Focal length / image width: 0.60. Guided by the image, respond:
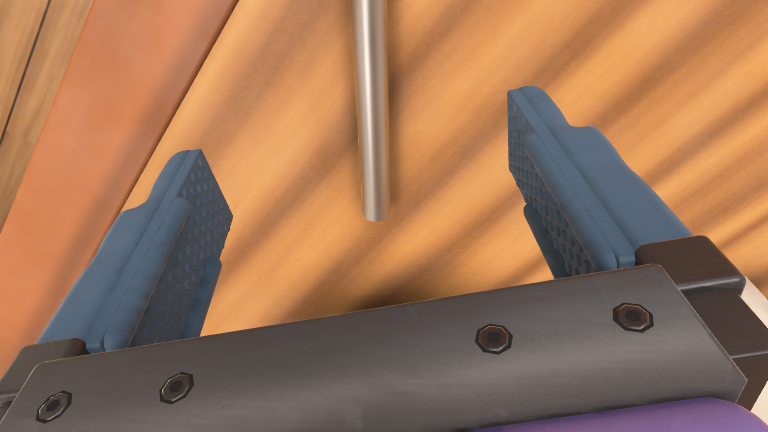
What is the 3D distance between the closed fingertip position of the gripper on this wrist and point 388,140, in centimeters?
9.3

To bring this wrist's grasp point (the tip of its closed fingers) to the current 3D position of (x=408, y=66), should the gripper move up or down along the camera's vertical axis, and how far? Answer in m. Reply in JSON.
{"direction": "up", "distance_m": 0.054}

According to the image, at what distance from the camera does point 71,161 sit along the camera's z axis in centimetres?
24.9

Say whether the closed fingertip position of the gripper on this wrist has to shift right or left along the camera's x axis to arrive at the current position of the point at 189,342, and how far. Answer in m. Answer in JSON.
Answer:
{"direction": "left", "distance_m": 0.021}

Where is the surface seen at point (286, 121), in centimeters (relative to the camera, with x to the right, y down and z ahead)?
(-5.1, -4.9, 24.4)

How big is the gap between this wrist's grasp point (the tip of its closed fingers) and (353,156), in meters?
0.108

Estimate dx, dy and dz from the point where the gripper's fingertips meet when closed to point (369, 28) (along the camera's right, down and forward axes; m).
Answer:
(0.002, -0.061, 0.049)

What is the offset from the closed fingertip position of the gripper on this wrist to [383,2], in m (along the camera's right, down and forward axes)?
(0.008, -0.071, 0.046)

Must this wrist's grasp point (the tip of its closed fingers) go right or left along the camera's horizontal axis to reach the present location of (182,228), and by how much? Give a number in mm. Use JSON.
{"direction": "left", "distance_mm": 46}

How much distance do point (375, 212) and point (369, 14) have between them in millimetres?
105

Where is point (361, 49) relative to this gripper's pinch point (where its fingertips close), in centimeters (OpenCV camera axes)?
(-0.2, -5.5, 5.6)

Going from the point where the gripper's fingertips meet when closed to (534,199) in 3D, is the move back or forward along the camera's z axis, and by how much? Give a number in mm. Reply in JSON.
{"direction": "back", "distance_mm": 23}

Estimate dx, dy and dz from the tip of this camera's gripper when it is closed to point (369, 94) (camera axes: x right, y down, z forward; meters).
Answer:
(0.001, -0.038, 0.068)

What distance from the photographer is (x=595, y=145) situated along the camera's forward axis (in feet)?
0.355

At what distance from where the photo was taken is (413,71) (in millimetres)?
231

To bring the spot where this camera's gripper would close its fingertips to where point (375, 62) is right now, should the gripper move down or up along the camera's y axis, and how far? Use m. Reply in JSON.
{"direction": "up", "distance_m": 0.050}

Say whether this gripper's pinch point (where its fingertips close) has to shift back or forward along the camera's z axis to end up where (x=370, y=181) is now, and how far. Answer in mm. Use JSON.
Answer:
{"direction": "forward", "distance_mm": 98}

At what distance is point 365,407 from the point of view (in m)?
0.057
